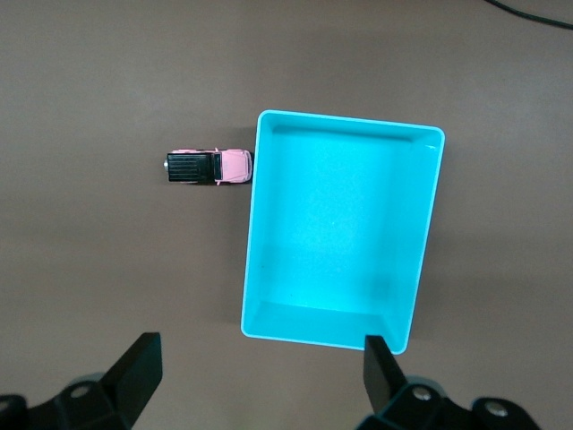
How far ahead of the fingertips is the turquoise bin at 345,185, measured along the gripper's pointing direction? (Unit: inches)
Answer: approx. 15.7 in
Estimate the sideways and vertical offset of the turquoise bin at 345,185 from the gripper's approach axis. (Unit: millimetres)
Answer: right by 105 mm, then up by 63 mm
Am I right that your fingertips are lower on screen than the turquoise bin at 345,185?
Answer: yes
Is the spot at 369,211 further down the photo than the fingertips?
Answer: no
